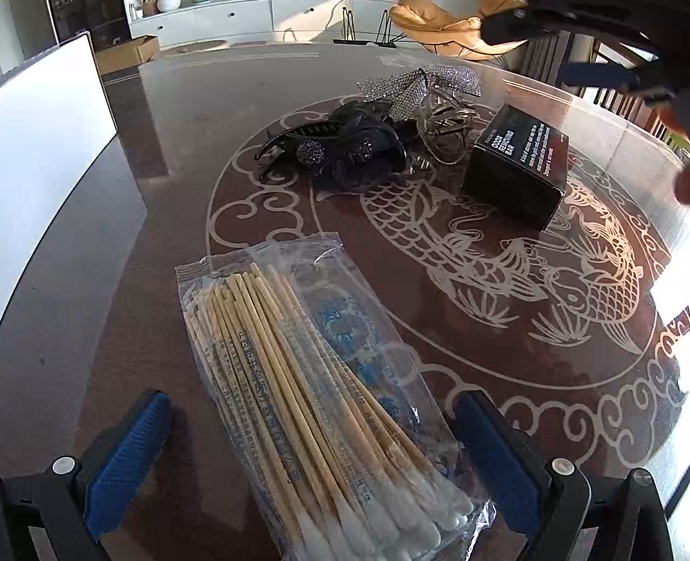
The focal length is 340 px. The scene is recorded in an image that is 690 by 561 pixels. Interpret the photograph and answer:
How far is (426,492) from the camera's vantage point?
82mm

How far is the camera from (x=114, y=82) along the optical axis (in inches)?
12.64

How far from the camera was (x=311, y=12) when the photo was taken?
1.989 m

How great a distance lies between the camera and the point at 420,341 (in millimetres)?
129

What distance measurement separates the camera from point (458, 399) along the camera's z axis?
115 mm

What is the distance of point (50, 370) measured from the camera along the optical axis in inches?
4.05

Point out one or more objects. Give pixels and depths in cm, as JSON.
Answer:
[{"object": "gold clip", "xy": [447, 129], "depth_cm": 18.9}, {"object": "sparkly silver bow", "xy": [404, 85], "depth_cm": 18.5}, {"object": "black box", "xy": [518, 164], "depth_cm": 15.7}]

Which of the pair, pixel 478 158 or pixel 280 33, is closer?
pixel 478 158

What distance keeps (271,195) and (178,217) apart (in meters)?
0.051

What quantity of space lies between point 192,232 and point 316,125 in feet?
0.309

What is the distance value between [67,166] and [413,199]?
0.230 metres

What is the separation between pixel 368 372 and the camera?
119mm

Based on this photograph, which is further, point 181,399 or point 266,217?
point 266,217

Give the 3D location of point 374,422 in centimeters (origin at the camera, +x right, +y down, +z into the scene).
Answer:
(1.0, 4.4, 9.9)

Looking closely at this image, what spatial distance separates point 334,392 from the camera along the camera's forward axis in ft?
0.342

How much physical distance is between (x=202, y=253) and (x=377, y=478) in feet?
0.397

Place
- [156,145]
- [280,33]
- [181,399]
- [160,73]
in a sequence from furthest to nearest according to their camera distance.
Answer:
[280,33]
[160,73]
[156,145]
[181,399]

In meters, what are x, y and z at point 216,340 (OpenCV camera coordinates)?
(-0.047, 0.022, 0.116)
